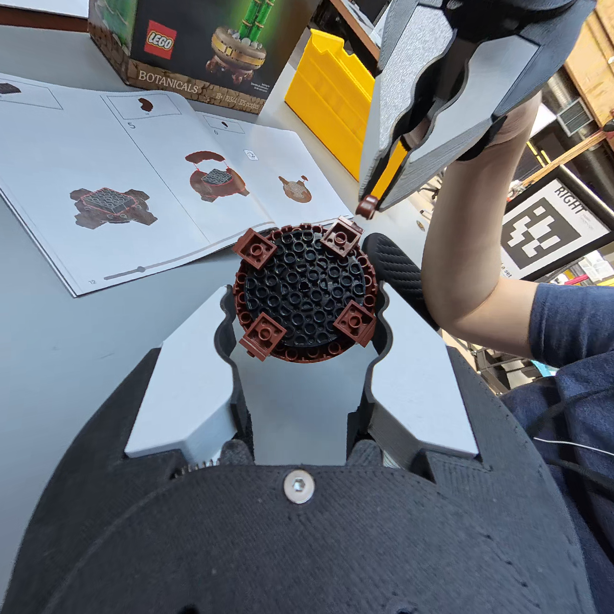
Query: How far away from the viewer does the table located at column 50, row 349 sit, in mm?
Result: About 135 mm.
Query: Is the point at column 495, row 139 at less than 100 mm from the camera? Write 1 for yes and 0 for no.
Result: 0
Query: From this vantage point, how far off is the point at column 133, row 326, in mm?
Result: The camera is 164 mm from the point at column 133, row 326.
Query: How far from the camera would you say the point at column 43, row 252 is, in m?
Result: I'd say 0.152 m.
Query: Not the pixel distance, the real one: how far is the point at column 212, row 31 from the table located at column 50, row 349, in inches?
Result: Roughly 12.6 in in a straight line.
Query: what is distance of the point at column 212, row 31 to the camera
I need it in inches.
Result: I'd estimate 10.0 in.
